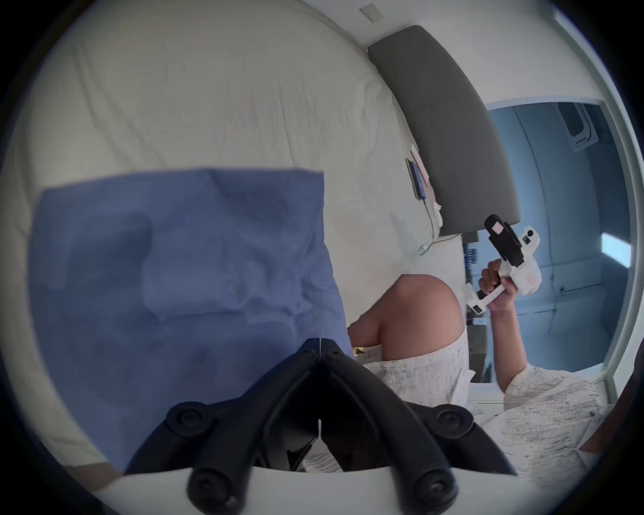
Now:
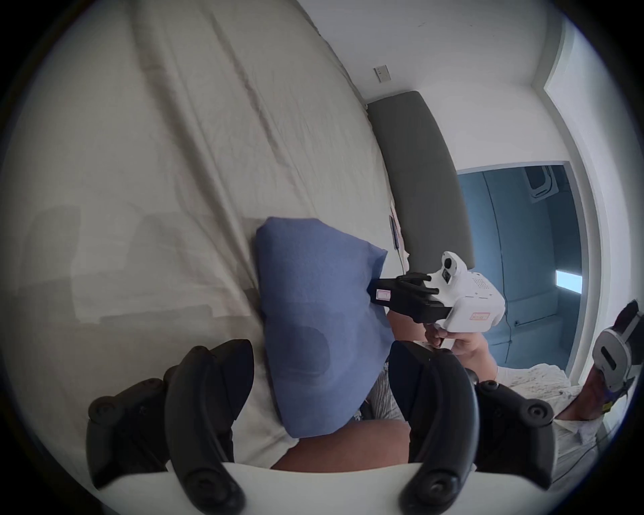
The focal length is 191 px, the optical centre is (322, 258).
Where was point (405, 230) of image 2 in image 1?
[433, 178]
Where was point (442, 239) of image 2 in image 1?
[480, 190]
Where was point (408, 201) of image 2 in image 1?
[433, 144]
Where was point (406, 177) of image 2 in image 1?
[426, 117]
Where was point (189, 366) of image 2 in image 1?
on the gripper
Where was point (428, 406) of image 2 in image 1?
on the gripper
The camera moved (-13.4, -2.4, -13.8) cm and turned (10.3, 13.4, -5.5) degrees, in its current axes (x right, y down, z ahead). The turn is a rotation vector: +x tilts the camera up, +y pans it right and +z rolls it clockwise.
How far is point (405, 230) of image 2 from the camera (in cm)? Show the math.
Same point in image 1: (433, 178)
Lens distortion: too large to triangulate
Estimated depth ≈ 117.5 cm
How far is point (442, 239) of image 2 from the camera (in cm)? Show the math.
Same point in image 1: (480, 190)
Lens distortion: too large to triangulate
Estimated depth ≈ 105.8 cm
